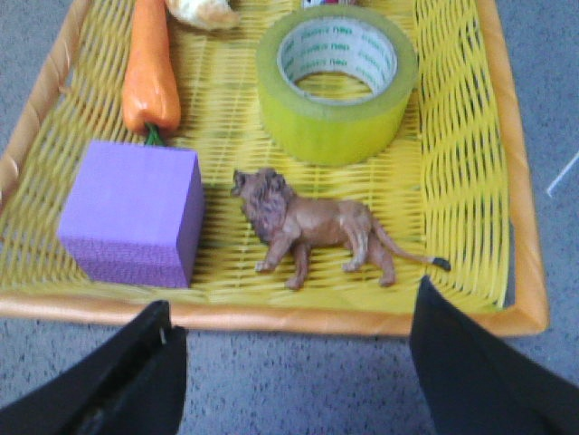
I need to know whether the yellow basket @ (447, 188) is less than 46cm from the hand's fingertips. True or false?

True

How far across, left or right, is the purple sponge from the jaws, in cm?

Should be 8.3cm left.

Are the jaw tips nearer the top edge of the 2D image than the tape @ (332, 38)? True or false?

False.

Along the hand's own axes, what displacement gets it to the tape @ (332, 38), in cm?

Should be 3.0cm right, 7.1cm up and 26.6cm forward.

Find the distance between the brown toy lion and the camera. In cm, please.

It's about 26.3cm away.

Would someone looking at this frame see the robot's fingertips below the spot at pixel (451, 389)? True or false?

False.

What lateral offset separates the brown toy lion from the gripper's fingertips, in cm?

Should be 0.3cm left.

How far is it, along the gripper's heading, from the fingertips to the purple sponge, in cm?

Estimated 11.0cm.

